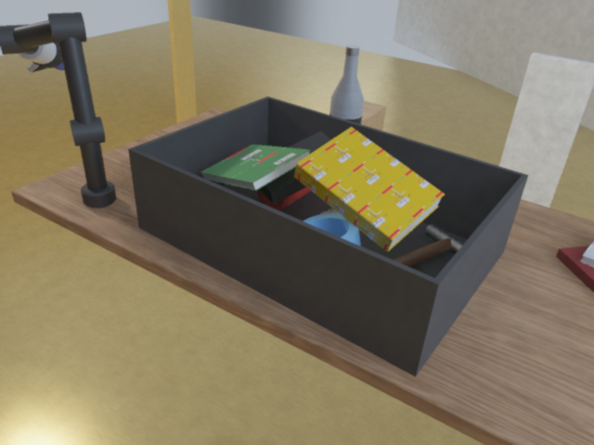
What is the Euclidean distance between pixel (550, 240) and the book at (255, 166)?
621 mm.
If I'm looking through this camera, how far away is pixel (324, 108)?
4112 mm.
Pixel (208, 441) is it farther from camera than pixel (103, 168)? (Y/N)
Y.
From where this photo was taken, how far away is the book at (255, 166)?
975 mm.
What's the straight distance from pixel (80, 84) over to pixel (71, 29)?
98 mm.
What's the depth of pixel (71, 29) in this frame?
937 mm.
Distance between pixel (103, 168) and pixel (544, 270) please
888 mm.
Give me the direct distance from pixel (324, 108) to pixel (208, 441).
3010 mm.
